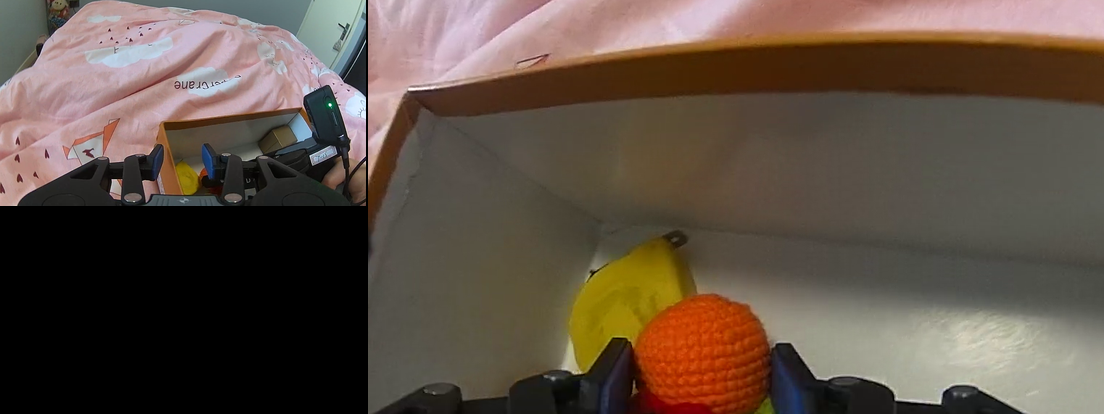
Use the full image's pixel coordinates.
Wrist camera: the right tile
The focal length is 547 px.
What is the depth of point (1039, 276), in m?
0.151
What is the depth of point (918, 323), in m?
0.167
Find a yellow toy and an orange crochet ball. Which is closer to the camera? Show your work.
Yellow toy: at (625, 299), depth: about 19.8 cm
Orange crochet ball: at (703, 351), depth: about 13.4 cm
Comparison: 13.4 < 19.8
Answer: orange crochet ball
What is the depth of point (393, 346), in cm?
15.0
